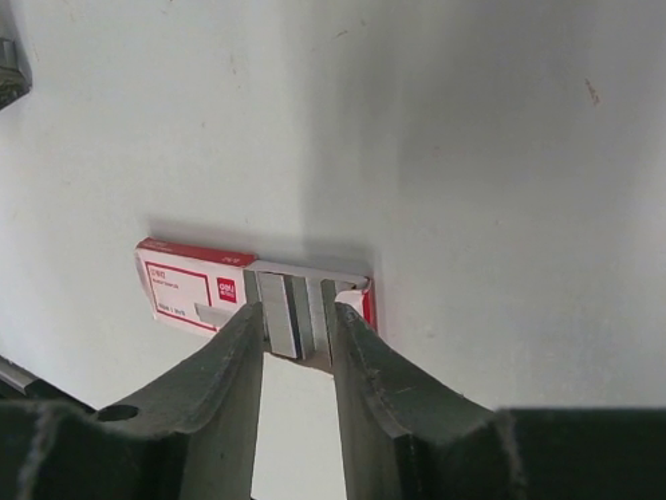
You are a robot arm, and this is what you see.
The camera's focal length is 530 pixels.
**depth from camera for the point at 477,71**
136 mm

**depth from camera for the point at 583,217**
135 mm

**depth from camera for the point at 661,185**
123 mm

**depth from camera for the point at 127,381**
313 mm

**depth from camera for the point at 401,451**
47 mm

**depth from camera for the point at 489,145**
141 mm

